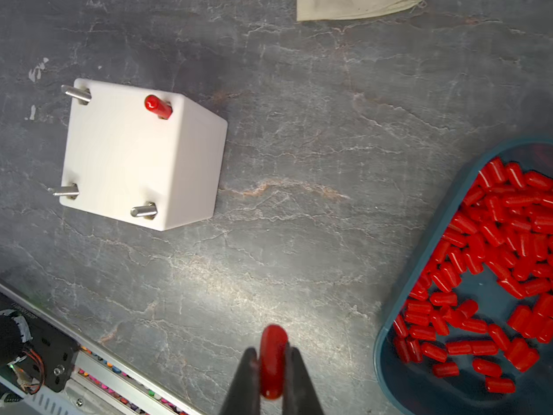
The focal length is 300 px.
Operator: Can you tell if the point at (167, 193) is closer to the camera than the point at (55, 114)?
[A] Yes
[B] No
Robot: [A] Yes
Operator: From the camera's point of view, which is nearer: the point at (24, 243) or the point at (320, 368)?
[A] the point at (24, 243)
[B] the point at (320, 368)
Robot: [B] the point at (320, 368)
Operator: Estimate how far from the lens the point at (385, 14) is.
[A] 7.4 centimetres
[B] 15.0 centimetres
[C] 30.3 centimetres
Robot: [C] 30.3 centimetres
